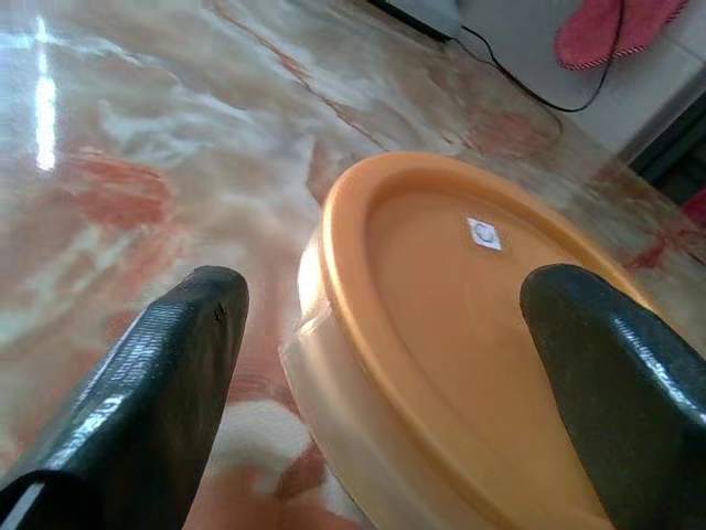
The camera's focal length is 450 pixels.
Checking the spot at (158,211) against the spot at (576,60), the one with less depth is the spot at (158,211).
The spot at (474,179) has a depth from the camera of 16.8 centimetres.
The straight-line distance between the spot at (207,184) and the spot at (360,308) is 12.3 centimetres.
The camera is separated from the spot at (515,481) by 7.5 centimetres.
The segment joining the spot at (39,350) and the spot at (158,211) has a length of 6.7 centimetres.
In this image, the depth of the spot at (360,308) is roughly 9.2 centimetres.
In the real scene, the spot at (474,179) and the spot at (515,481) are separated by 11.6 centimetres, point to point.
